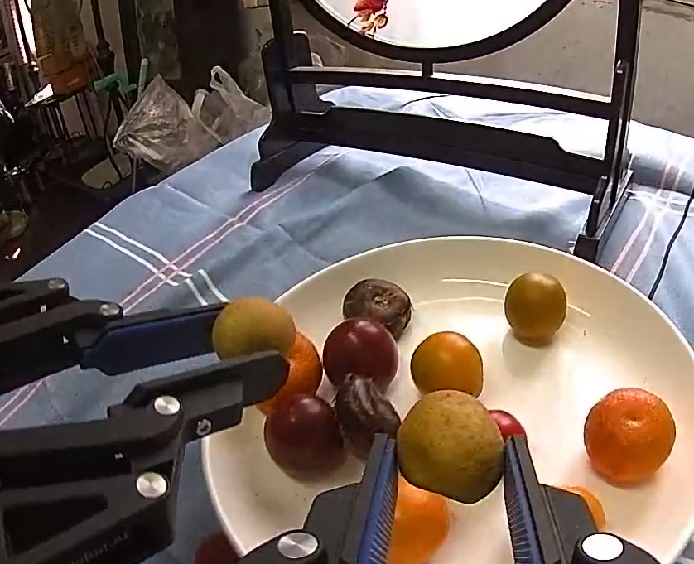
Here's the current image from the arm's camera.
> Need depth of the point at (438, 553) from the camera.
19.7 centimetres
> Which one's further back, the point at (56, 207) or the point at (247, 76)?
the point at (56, 207)
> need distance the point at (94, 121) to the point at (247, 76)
174.8 centimetres
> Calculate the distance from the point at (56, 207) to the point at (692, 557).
302.0 centimetres
